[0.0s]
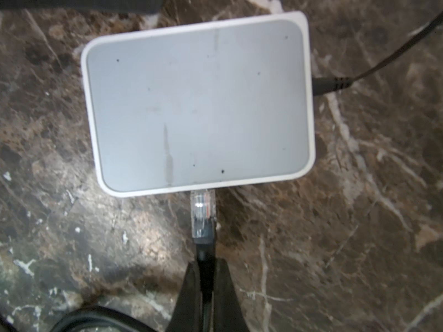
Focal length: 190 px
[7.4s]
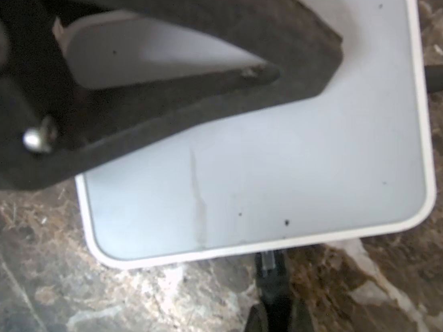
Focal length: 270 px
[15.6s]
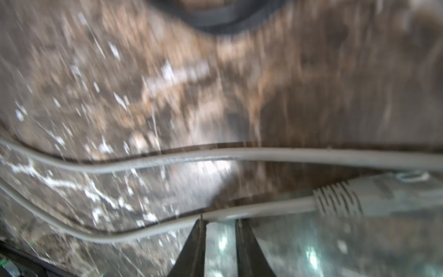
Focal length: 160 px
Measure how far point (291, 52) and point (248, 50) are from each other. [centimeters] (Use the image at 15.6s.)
1.7 centimetres
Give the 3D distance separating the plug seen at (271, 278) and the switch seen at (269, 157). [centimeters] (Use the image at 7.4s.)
3.9 centimetres
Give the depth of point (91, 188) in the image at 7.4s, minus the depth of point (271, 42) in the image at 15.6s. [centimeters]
3.0 centimetres
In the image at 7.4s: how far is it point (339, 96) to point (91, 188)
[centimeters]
7.9 centimetres
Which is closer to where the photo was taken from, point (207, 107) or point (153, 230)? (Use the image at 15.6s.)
point (207, 107)
